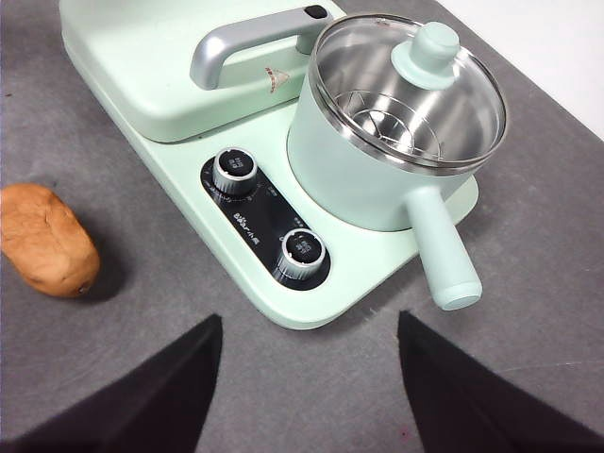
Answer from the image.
- If the left and right halves of the photo were swapped, would the smooth matt mint knob at pixel (425, 58) end up in the left half? Format: JSON
- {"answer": "yes"}
- Stitching this image onto the right end of a panorama, would the smooth matt mint knob at pixel (425, 58) sit nearer the stitch line than the far edge? Format: JSON
- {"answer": "no"}
